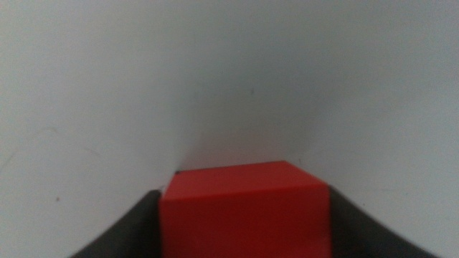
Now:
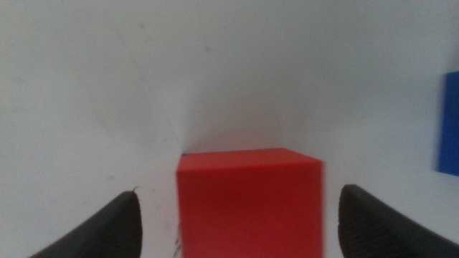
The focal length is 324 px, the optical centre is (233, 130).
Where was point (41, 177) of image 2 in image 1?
out of view
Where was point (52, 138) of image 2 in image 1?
out of view
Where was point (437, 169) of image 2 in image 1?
out of view
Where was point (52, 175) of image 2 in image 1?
out of view
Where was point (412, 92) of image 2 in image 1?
out of view
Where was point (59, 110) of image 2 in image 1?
out of view
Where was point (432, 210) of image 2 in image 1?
out of view
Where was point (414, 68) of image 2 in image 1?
out of view
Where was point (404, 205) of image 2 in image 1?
out of view
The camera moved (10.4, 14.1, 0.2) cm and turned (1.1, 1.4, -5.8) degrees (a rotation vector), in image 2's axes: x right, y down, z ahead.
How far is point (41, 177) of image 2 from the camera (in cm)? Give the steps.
Same point in image 1: out of view, so can't triangulate
Depth by eye ≈ 15.1 cm
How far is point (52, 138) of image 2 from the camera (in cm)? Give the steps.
Same point in image 1: out of view, so can't triangulate
Depth by eye ≈ 15.0 cm
